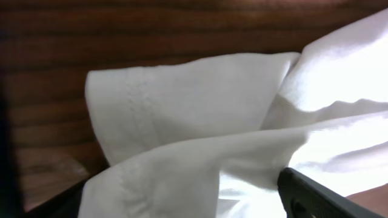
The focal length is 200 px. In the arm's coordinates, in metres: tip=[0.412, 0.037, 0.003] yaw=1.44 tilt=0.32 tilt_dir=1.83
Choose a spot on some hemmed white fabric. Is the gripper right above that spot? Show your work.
Hemmed white fabric: at (200, 103)
Going straight down, the gripper lands at: (193, 178)
Error right in the picture ≈ 0.004 m
Error up in the picture ≈ 0.037 m
Picture right, in the arm's axes = (cos(yaw), sin(yaw)) = (cos(1.44), sin(1.44)) = (0.130, 0.991)
Picture up, in the arm's axes = (-sin(yaw), cos(yaw)) = (-0.991, 0.130)
Move = error right * picture right + error up * picture up = 0.004 * (0.130, 0.991) + 0.037 * (-0.991, 0.130) = (-0.036, 0.009) m
New position = tip + move = (0.412, 0.037) + (-0.036, 0.009) = (0.376, 0.046) m
Length of the move = sqrt((-0.036)^2 + 0.009^2) = 0.037 m
Lined up (within 0.02 m)? 0.037 >= 0.02, so no
